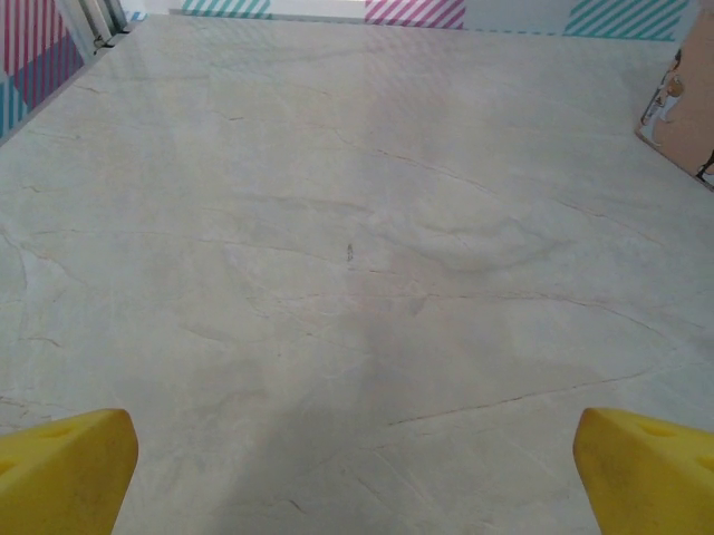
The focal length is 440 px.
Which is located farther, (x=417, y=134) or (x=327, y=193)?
(x=417, y=134)

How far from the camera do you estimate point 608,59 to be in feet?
1.076

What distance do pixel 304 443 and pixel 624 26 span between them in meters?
0.425

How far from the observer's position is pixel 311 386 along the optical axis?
0.163 m

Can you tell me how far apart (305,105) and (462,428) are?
224 mm

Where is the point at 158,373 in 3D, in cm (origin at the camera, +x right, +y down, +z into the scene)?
(-7.3, 4.0, 16.7)

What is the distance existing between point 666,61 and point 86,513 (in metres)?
0.425

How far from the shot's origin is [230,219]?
0.221m

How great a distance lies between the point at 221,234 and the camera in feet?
0.702

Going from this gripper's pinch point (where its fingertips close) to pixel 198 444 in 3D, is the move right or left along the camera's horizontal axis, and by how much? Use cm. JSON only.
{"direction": "left", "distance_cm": 5.3}

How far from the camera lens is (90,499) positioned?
7.9cm

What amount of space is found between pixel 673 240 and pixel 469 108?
0.464 feet

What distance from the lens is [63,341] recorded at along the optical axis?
176 millimetres

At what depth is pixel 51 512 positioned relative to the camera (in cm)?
6.9

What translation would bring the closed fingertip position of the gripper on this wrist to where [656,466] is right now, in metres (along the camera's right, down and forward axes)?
(0.049, -0.003, -0.023)

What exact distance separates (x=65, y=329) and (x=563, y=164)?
262mm

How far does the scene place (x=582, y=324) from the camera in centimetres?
17.9

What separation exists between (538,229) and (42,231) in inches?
9.69

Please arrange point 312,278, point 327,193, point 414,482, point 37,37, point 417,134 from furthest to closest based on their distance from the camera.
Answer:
point 37,37, point 417,134, point 327,193, point 312,278, point 414,482

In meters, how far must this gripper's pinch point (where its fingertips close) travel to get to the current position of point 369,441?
0.062

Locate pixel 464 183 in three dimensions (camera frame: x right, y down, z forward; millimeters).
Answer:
(62, -46, 237)

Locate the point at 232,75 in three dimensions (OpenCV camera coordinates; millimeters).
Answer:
(-86, -141, 316)

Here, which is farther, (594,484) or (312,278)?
(312,278)

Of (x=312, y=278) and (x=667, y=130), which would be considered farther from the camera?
(x=667, y=130)

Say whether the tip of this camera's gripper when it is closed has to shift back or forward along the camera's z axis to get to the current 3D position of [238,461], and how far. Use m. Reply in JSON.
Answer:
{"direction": "forward", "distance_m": 0.053}

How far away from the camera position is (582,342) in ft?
0.570

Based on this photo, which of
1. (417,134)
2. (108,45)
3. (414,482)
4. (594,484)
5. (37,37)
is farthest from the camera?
(108,45)
